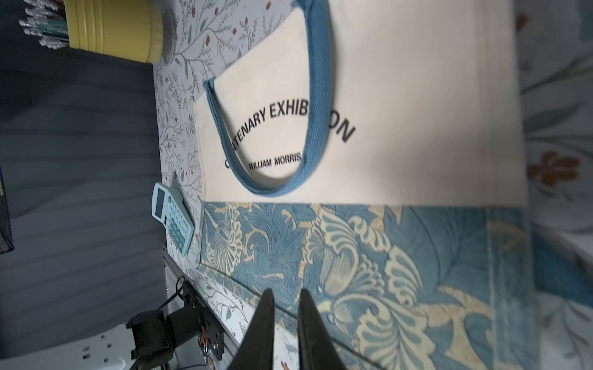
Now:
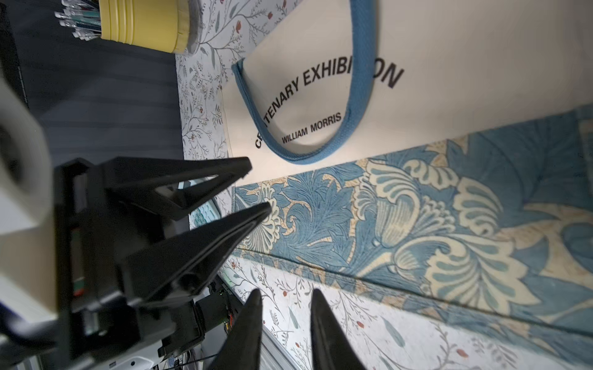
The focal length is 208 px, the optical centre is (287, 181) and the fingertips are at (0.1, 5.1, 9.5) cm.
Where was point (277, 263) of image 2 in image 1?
[235, 288]
